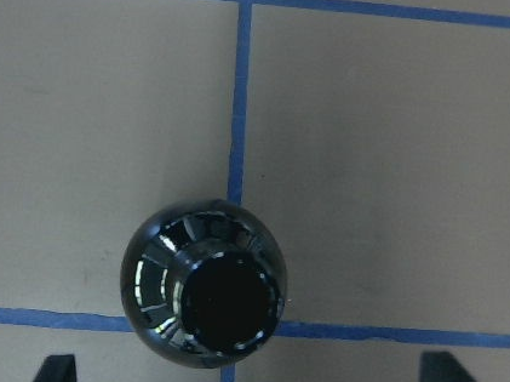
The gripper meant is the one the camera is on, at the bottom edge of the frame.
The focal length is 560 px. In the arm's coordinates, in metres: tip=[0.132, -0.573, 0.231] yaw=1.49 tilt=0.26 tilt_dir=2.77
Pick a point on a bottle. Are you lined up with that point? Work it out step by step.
Bottle: pixel (204, 271)
Where the gripper would land: (194, 297)
Offset right in the image ≈ -0.013 m
Offset up in the image ≈ 0.028 m
Image right, in the arm's axes = (cos(yaw), sin(yaw)) = (cos(1.49), sin(1.49)) = (0.081, 0.997)
Image up, in the arm's axes = (-sin(yaw), cos(yaw)) = (-0.997, 0.081)
Move = offset right · image right + offset up · image up = -0.013 · (0.081, 0.997) + 0.028 · (-0.997, 0.081) = (-0.029, -0.011) m
New position = tip + move = (0.132, -0.573) + (-0.029, -0.011) = (0.103, -0.584) m
Distance to move = √((-0.029)² + (-0.011)²) = 0.031 m
Lined up (within 0.02 m)? 0.031 ≥ 0.02, so no
